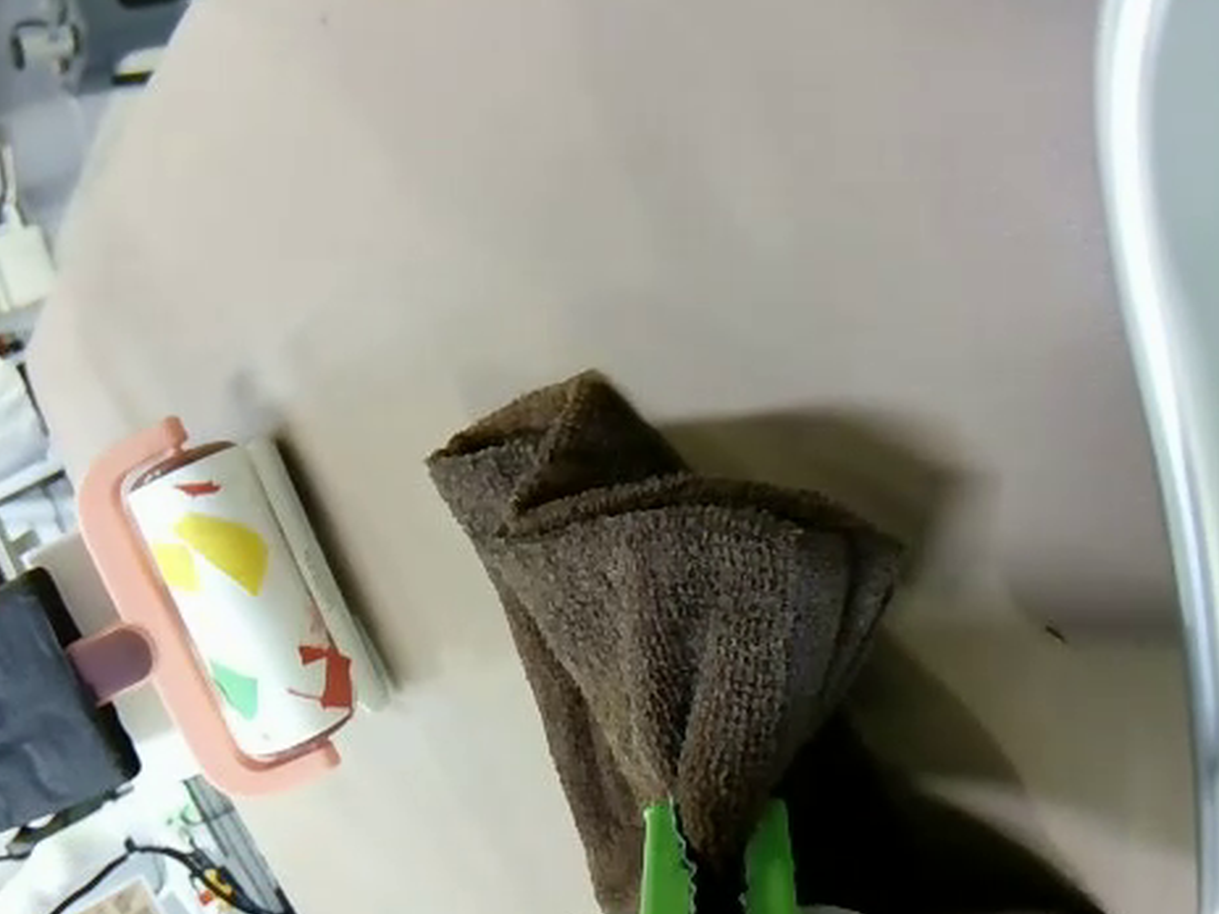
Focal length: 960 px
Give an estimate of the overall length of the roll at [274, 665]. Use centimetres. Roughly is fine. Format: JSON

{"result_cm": 10}

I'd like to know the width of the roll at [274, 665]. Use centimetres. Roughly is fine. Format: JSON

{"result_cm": 4}

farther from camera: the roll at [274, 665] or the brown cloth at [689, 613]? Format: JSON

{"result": "roll"}

